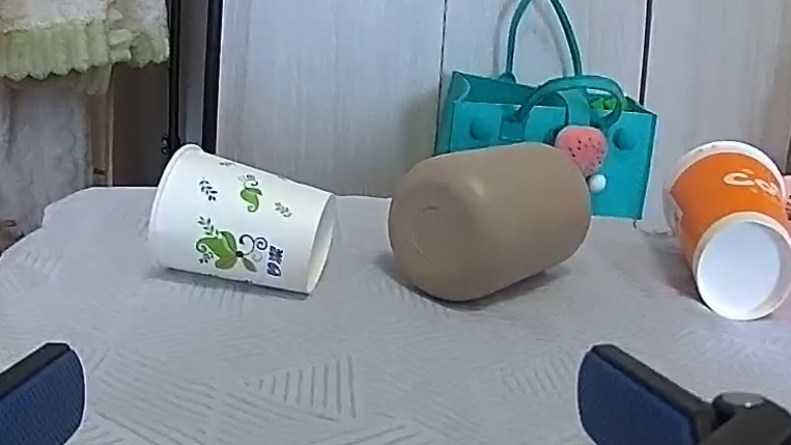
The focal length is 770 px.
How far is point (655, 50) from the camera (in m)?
1.17
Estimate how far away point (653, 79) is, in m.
1.18
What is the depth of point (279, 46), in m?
1.12
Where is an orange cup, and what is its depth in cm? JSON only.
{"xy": [725, 197], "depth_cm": 40.1}
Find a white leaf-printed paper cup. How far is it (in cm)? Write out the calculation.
Location: (229, 220)
Edge pixels: (223, 278), (261, 171)
Apparent size = sqrt((261 - 223)^2 + (278 - 171)^2) = 114 px
True size: about 5.6 cm
Depth = focal length * true size / apparent size = 770 * 5.6 / 114 = 37.8 cm
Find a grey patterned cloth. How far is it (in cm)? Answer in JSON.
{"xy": [367, 421], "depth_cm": 26.2}
